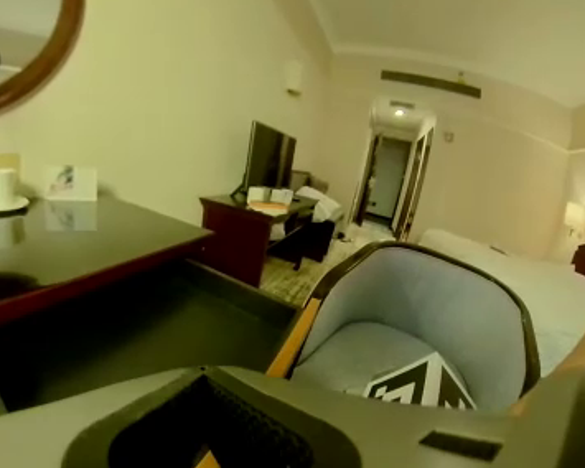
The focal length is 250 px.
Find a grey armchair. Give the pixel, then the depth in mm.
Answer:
(406, 320), 1116 mm

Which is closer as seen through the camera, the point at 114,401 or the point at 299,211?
the point at 114,401

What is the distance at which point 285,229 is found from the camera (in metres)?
1.611

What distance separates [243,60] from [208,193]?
90.1cm

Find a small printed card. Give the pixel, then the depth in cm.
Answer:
(71, 182), 55.5 cm

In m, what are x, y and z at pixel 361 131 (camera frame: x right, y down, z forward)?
(1.021, -1.425, 3.561)

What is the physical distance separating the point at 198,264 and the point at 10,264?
363 mm

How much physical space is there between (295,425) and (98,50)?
3.534ft

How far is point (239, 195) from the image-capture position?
62.99 inches

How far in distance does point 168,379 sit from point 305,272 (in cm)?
233.8

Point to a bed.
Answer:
(554, 294)

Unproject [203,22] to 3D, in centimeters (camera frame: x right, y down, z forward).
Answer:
(-36.1, -109.4, 100.8)

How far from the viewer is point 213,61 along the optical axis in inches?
45.61

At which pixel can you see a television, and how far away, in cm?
(269, 155), 169.5 cm

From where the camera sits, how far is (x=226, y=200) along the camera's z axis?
141.3cm

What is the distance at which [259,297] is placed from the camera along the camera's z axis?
0.473 m

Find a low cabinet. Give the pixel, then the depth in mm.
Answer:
(233, 238), 1361 mm

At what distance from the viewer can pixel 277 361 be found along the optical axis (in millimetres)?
301

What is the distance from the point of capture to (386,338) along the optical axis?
3.464 ft

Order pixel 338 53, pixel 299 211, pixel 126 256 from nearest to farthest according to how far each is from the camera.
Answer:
pixel 126 256 → pixel 299 211 → pixel 338 53

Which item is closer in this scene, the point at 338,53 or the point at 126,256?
the point at 126,256

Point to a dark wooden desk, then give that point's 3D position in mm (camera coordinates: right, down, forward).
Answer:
[12,261], at (-418, 41, 222)

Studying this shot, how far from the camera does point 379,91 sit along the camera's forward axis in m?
3.422
